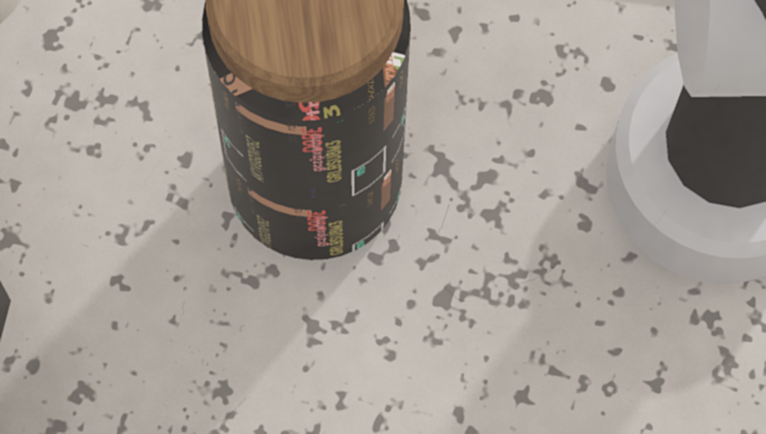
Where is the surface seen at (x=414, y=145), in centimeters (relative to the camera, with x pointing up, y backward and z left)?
(2.6, -71.8, -1.1)

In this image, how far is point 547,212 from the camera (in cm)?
70.9

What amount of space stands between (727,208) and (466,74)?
111 millimetres

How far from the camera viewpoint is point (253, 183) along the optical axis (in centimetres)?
64.3

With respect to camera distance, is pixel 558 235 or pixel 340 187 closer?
pixel 340 187

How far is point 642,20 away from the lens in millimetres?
735

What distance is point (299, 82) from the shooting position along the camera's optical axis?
56.2 centimetres

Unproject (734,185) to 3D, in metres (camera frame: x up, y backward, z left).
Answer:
(0.010, -0.656, -0.114)

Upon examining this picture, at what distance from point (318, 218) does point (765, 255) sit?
15.0 centimetres

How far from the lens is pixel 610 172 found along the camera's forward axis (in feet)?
2.298

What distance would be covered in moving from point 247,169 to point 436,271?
97mm

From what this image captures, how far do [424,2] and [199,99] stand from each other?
0.294 ft

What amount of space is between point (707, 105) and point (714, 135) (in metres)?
0.014

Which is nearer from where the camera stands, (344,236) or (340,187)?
(340,187)

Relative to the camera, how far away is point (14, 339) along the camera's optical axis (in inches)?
27.22

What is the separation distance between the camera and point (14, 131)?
718 mm

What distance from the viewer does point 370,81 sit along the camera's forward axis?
22.82 inches

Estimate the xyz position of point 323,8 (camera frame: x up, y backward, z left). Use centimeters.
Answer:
(5.9, -56.9, 1.7)

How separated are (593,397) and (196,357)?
136 millimetres

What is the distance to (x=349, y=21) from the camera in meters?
0.567
